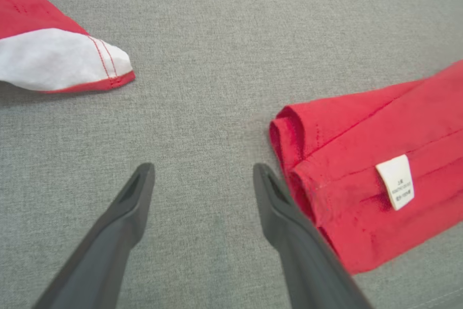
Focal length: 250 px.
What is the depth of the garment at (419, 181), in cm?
19.2
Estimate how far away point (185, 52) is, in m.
0.196
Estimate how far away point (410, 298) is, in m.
0.174
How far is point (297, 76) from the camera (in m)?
0.202
